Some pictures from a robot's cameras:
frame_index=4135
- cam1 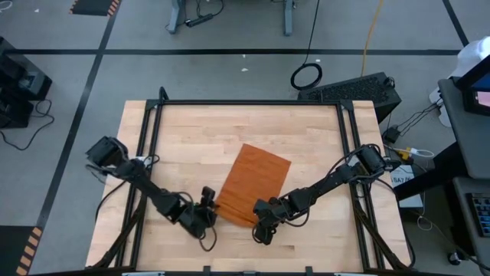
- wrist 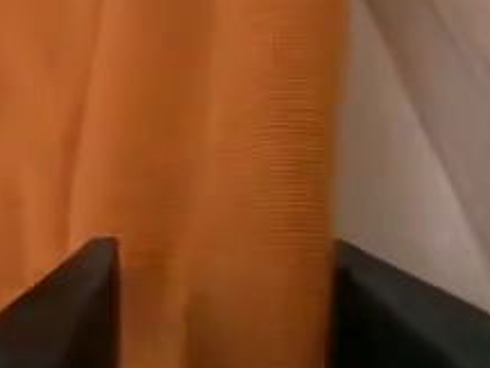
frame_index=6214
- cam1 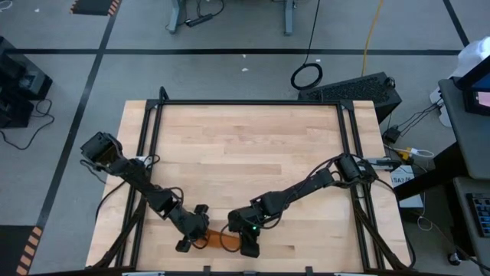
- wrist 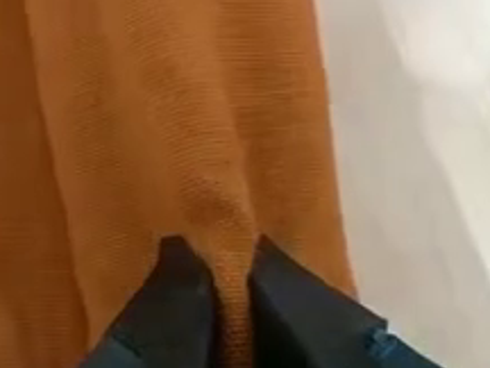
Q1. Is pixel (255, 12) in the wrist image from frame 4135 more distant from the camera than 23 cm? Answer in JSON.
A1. {"answer": false}

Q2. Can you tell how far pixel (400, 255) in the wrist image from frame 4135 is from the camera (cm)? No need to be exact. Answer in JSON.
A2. {"answer_cm": 12}

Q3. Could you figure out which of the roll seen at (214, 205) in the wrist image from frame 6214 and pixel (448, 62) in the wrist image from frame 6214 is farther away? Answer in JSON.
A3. {"answer": "pixel (448, 62) in the wrist image from frame 6214"}

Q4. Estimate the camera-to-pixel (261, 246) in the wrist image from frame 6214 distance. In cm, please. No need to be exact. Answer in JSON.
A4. {"answer_cm": 10}

